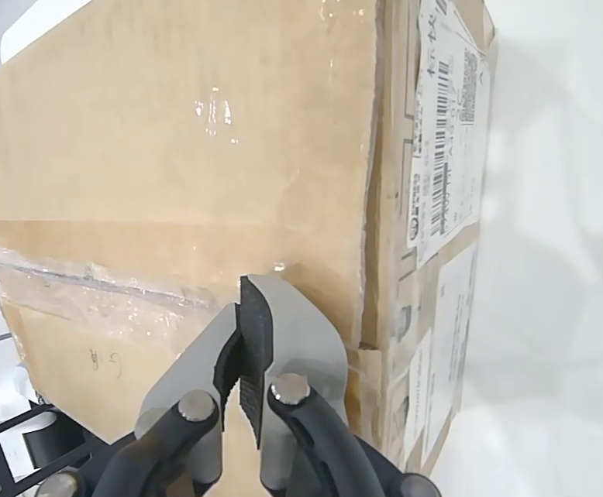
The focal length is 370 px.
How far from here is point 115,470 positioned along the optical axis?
0.06 metres

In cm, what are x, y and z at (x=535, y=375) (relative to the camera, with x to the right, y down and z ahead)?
(14.6, 8.1, 23.9)

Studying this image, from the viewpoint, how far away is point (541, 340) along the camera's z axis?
234 mm

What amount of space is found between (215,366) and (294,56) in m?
0.09

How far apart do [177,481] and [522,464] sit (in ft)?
0.90

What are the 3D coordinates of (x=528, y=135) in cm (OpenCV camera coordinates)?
(12.4, -6.0, 22.1)

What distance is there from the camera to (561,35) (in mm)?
205

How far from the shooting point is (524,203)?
22.8 centimetres

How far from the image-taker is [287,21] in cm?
10.8

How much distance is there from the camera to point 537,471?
0.25 metres

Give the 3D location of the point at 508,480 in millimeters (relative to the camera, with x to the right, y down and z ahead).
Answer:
(146, 164, 259)

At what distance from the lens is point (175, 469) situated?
0.07 meters

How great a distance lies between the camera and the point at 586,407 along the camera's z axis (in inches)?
8.93

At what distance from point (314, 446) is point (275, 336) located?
0.090 ft

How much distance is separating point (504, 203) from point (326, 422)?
0.21 metres

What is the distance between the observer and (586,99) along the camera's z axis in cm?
20.4
